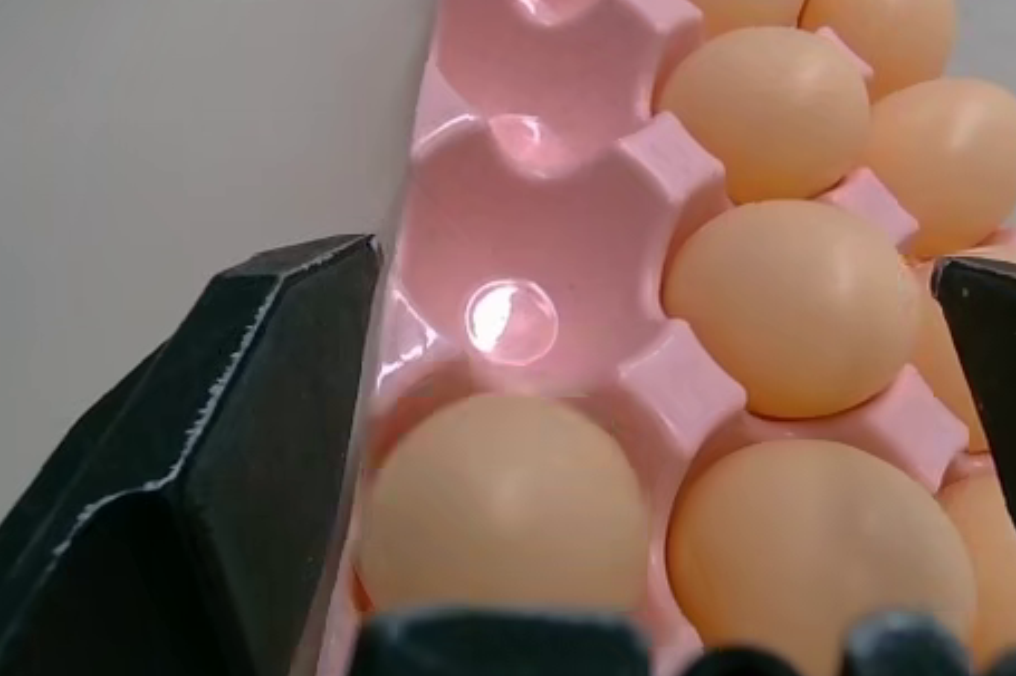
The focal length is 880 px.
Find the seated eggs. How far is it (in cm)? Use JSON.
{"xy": [501, 498], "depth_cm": 10.8}
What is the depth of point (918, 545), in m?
0.122
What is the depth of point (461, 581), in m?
0.104
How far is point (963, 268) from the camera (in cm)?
9.6
